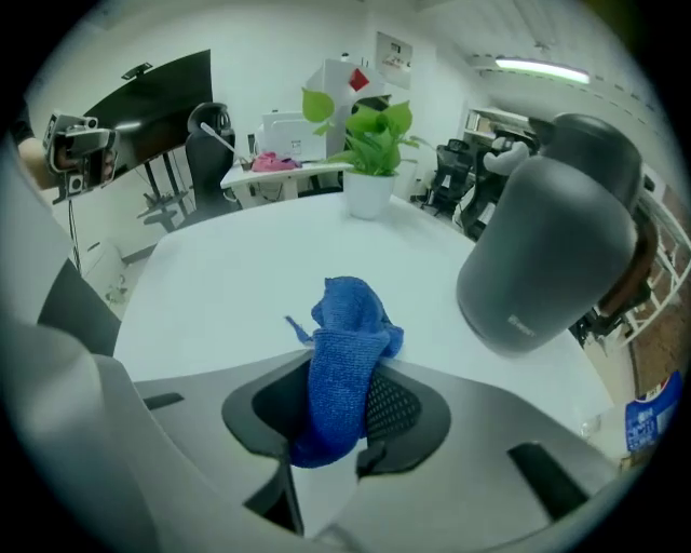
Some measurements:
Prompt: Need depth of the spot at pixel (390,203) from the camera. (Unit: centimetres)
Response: 38.2 cm

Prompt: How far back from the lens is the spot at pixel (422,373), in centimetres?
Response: 6.7 cm

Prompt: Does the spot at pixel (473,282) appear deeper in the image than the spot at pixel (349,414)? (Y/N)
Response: Y

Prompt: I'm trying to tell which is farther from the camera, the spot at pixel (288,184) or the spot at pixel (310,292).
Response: The spot at pixel (288,184)

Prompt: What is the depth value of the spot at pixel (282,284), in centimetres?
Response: 18.0 cm

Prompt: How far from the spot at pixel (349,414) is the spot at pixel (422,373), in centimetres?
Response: 4.2 cm

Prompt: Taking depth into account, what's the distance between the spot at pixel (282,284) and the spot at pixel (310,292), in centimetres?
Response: 3.6 cm

